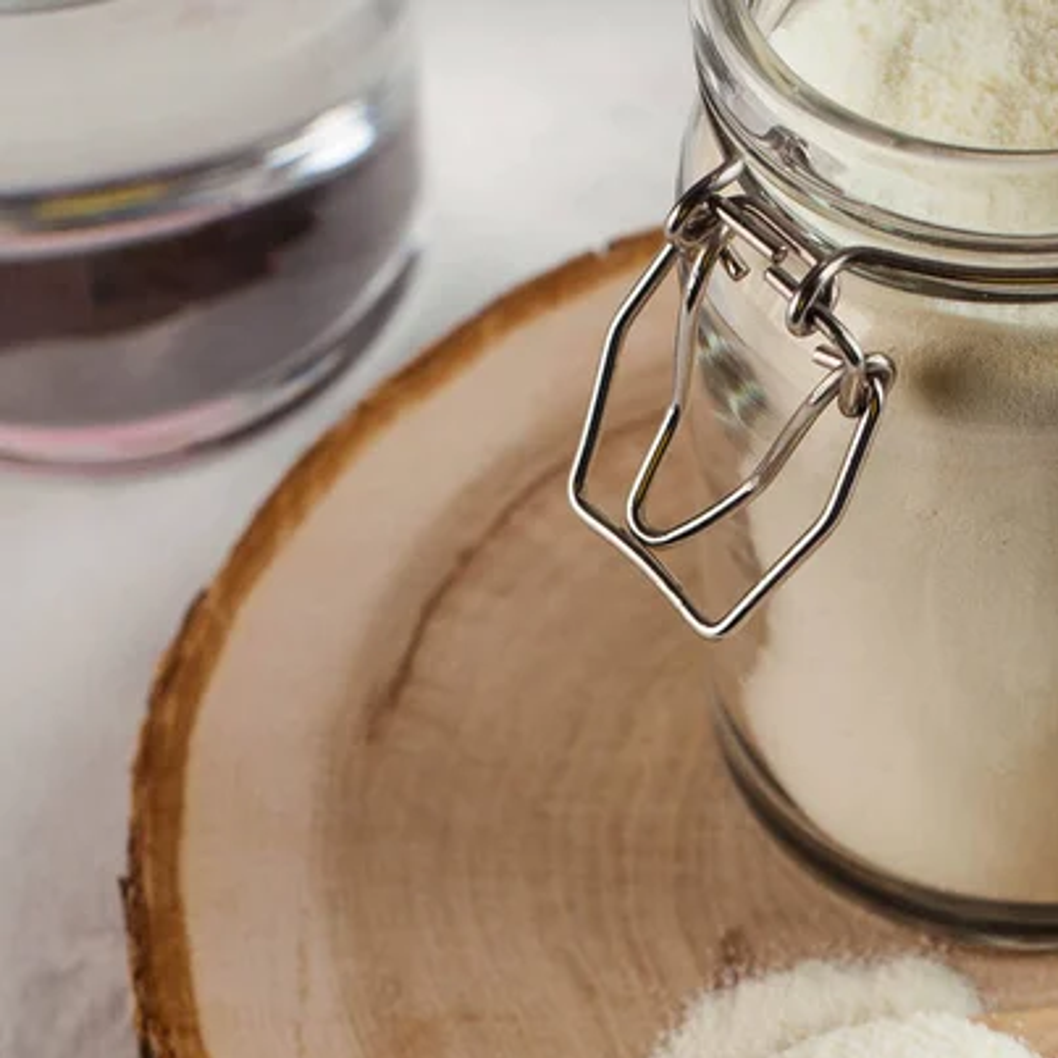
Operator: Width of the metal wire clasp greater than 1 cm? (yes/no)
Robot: Yes.
